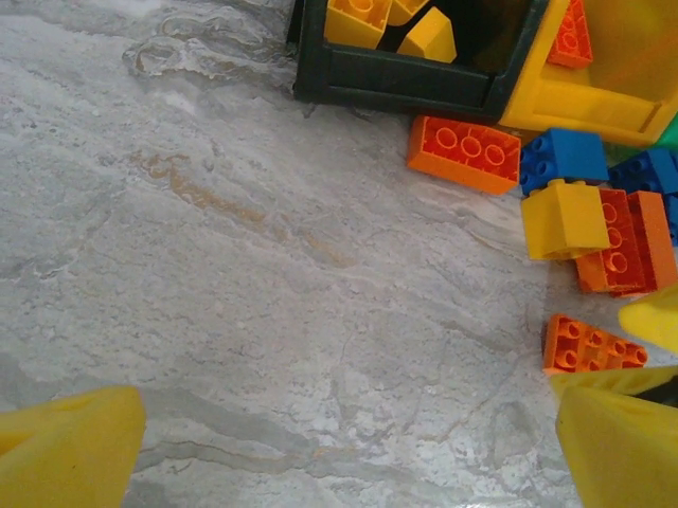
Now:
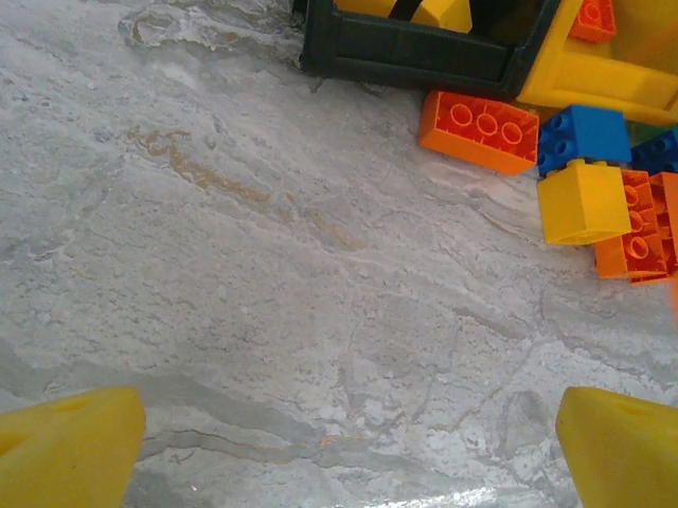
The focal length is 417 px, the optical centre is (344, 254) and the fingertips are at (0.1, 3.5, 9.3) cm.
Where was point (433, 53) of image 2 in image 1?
[419, 81]
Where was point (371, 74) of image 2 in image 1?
[361, 100]
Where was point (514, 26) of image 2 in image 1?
[494, 56]
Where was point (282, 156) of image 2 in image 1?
[277, 177]
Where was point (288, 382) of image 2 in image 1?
[282, 394]
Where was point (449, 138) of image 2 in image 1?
[436, 160]
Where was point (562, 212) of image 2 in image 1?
[544, 228]
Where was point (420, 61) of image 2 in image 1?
[406, 89]
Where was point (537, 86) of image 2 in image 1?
[518, 111]
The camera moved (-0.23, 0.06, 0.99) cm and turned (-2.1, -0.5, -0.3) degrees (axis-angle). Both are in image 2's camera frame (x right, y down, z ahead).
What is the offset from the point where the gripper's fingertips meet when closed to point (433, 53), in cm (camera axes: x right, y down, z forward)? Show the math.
Same point in image 1: (419, 81)
Lens distortion: small
With the camera's turn undone = (419, 81) rotated by (2.1, 0.5, 0.3) degrees = (425, 63)
Shift in y = 63 - 53 = 10 px
Pixels from centre = 63 - 254 = -191 px
Depth = (focal length · move down - pixels from centre · move ahead) / shift = (417 · 0.06 - (-191) · 0.99) / 10 = (25.02 - (-189.09)) / 10 = 214.11 / 10 = 21.4 cm
Right of the camera = (x - centre x) · depth / focal length = (433 - 344) · 21.4 / 417 = 4.6 cm
Down from the camera = (y - centre y) · depth / focal length = (53 - 254) · 21.4 / 417 = -10.3 cm
From the fingertips = (right, down, depth) - fingertips = (4.6, -10.3, 21.4) - (0.1, 3.5, 9.3) = (4.5, -13.8, 12.1) cm
Would closing now pinch that exact spot? no
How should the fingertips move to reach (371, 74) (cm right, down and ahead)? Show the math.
Same point in image 1: (361, 100)
Lens distortion: small
With the camera's turn undone = (361, 100) rotated by (2.1, 0.5, 0.3) degrees = (366, 82)
Shift in y = 82 - 74 = 8 px, too small to triangulate
Estimated depth ≈ 20.5 cm
Right of the camera = (x - centre x) · depth / focal length = (371 - 344) · 20.5 / 417 = 1.3 cm
Down from the camera = (y - centre y) · depth / focal length = (74 - 254) · 20.5 / 417 = -8.8 cm
From the fingertips = (right, down, depth) - fingertips = (1.3, -8.8, 20.5) - (0.1, 3.5, 9.3) = (1.2, -12.3, 11.2) cm
Would closing now pinch that exact spot? no
